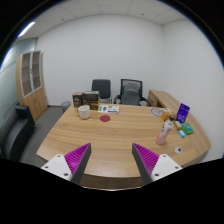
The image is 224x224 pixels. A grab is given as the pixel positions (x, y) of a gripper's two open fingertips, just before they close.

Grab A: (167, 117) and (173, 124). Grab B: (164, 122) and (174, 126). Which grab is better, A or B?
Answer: A

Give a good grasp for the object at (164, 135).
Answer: [[165, 119], [174, 123]]

